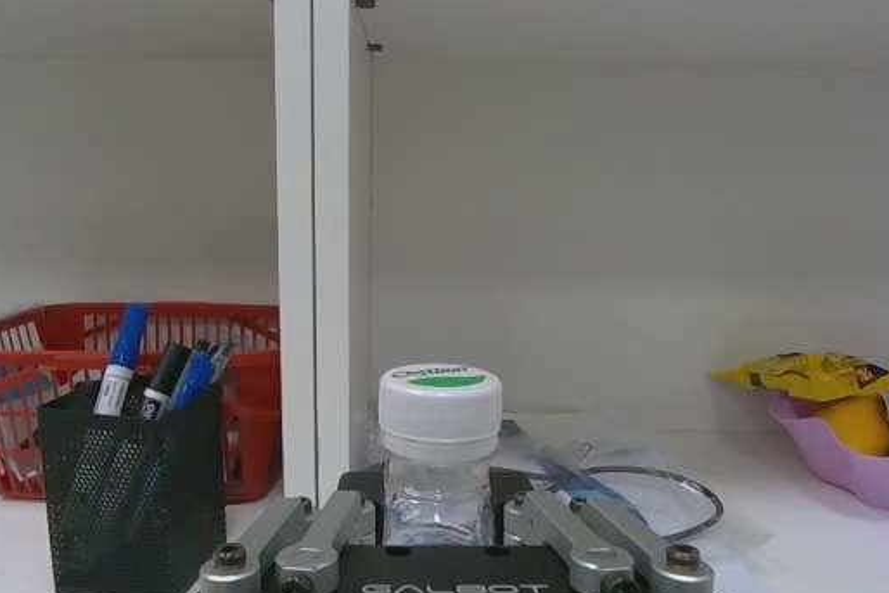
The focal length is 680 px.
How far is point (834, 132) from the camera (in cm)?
57.5
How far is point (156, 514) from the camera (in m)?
0.351
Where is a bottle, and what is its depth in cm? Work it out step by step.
Pixel: (438, 408)
Edges: (386, 453), (492, 453)
Size in the image = 492 - 386 = 106 px
Physical size: about 2.7 cm
Distance = focal length * physical size / size in the image = 680 * 2.7 / 106 = 17.3 cm
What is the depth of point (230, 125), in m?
0.576
